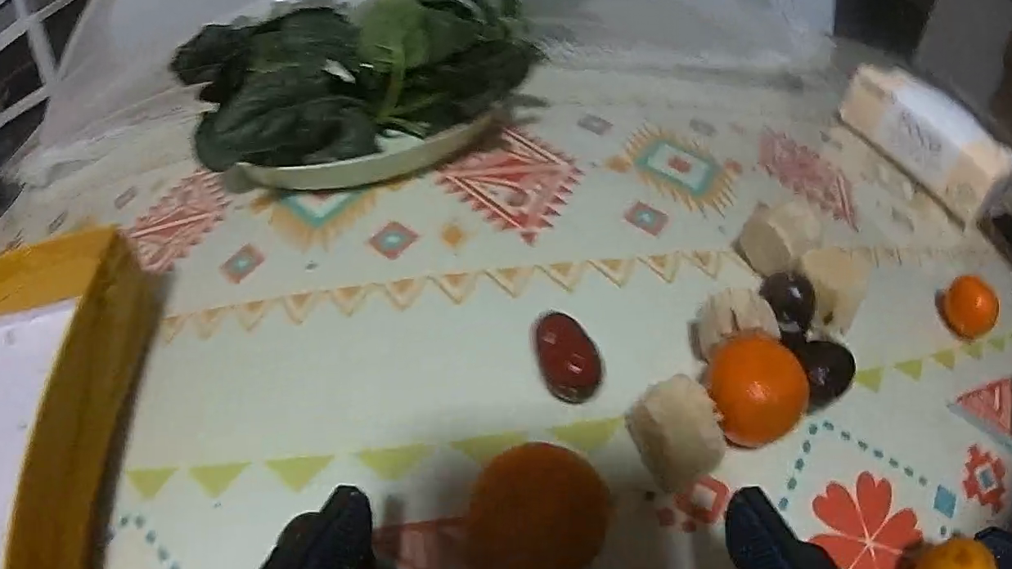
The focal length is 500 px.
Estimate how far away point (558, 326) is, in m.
0.159
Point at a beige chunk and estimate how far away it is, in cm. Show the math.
Location: (675, 429)
Opposite edges: (655, 385), (699, 478)
Size in the image = √((699 - 655)² + (478 - 385)²) = 103 px
Physical size ≈ 2.8 cm
Depth = focal length · physical size / size in the image = 500 · 2.8 / 103 = 13.6 cm
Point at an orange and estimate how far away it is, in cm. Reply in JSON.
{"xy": [757, 378], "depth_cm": 13.9}
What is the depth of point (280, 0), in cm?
33.7
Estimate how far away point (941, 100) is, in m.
0.269
